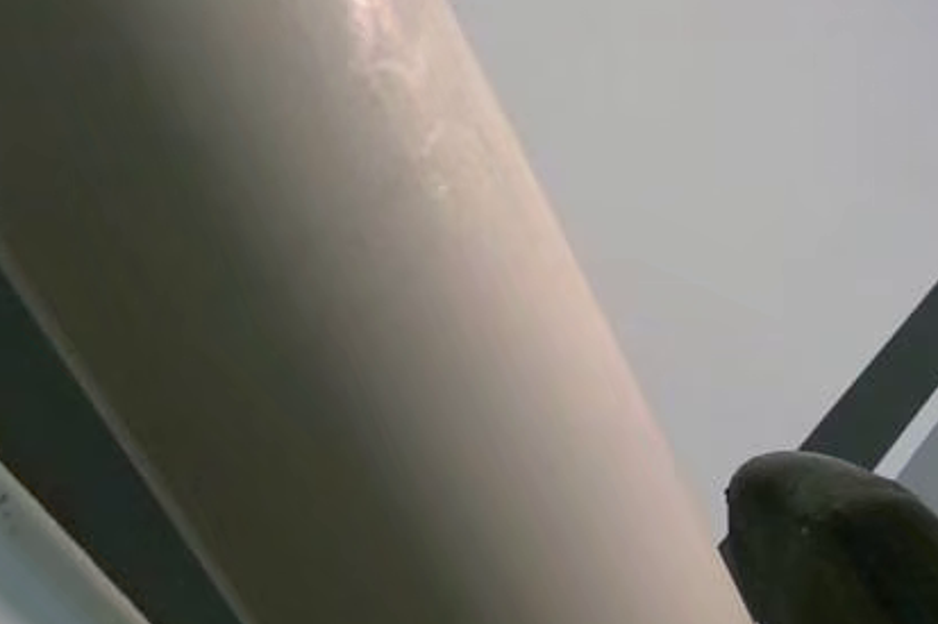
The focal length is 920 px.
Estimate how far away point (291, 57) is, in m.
0.06
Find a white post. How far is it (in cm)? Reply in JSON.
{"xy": [414, 509], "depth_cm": 5.6}
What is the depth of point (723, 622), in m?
0.06
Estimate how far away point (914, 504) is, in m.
0.07
